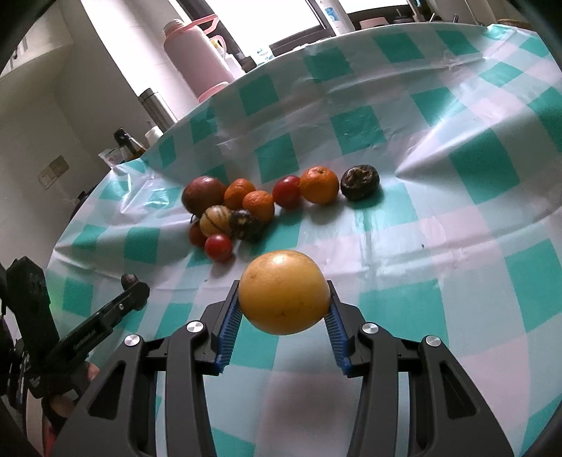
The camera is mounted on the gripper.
Tell me the coordinates of the pink jug in the camera's frame of reference, where the axes are x right, y down, z forward, in centimetres.
[-20.2, -42.7, 43.2]

